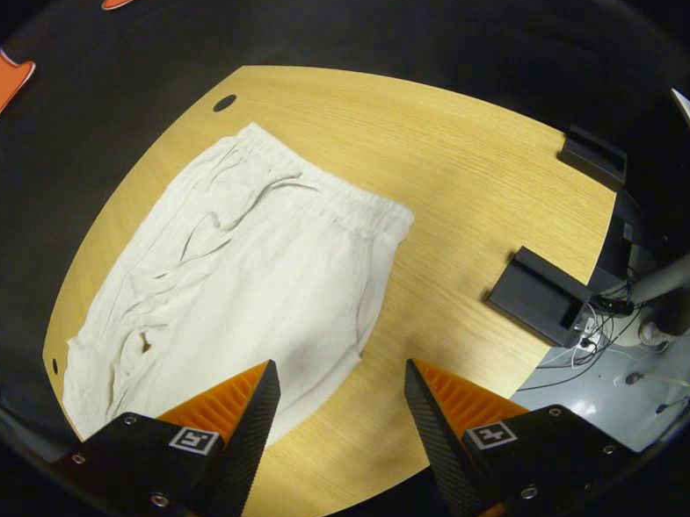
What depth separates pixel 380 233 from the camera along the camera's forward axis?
21.8 centimetres

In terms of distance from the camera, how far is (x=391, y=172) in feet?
0.882

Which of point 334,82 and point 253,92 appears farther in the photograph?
point 253,92

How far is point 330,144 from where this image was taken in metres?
0.307

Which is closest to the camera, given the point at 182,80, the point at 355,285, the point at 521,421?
the point at 521,421

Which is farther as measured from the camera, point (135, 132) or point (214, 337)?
point (135, 132)

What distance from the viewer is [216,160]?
33.0 centimetres

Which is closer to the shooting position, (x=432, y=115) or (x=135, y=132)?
(x=432, y=115)

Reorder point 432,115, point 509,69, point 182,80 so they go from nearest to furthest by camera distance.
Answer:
point 432,115
point 182,80
point 509,69

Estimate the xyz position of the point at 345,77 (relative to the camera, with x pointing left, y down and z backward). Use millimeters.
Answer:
(-3, -327, -364)

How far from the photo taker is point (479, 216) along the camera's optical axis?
227 millimetres

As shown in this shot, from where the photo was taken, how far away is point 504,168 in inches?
9.32

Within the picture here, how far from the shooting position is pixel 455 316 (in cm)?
20.4

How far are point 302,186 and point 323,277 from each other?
11.4 centimetres

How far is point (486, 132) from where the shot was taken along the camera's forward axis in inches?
10.09

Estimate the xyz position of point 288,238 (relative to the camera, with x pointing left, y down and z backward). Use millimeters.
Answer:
(51, -21, -252)

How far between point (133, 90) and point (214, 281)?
1.666ft

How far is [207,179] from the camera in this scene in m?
0.329

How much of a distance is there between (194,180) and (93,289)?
31.5 centimetres

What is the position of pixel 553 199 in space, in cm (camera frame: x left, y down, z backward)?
(-20.1, -6.1, -21.1)

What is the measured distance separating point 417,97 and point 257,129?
0.218m

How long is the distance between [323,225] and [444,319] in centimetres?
13.8

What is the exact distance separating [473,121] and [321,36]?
54.8cm
